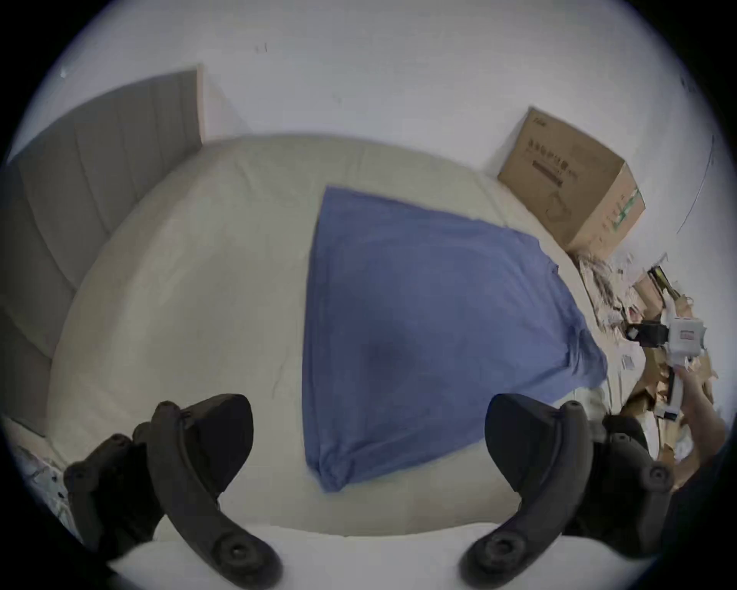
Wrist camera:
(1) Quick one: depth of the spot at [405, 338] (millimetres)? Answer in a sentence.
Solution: The spot at [405, 338] has a depth from the camera of 269 millimetres.
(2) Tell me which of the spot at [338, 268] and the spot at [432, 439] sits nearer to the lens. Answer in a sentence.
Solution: Comparing how far the spot at [338, 268] and the spot at [432, 439] are from the camera, the nearer is the spot at [432, 439].
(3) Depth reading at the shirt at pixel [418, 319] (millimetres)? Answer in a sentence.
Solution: Relative to the camera, the shirt at pixel [418, 319] sits at a depth of 290 millimetres.
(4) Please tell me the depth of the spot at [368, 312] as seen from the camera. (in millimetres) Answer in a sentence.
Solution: The range from the camera to the spot at [368, 312] is 279 millimetres.
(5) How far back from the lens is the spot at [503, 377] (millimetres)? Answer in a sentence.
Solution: Relative to the camera, the spot at [503, 377] sits at a depth of 266 millimetres.
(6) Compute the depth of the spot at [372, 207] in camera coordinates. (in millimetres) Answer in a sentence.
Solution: In camera coordinates, the spot at [372, 207] has a depth of 433 millimetres.
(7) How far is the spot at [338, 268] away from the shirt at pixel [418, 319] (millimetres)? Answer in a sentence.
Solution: The Euclidean distance from the spot at [338, 268] to the shirt at pixel [418, 319] measures 135 millimetres.
